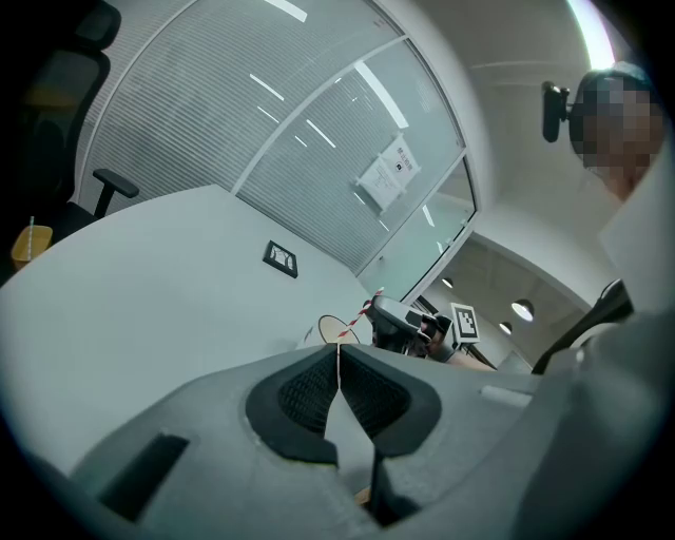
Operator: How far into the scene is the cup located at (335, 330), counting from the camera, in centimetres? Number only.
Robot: 24.1
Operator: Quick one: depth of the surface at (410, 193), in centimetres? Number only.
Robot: 114.8
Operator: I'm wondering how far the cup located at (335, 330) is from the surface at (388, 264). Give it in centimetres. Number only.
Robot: 203.1
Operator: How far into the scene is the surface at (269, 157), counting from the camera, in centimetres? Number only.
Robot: 71.0
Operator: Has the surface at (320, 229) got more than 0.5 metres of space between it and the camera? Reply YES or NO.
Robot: YES
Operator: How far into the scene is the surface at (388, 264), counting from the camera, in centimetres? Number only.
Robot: 213.7
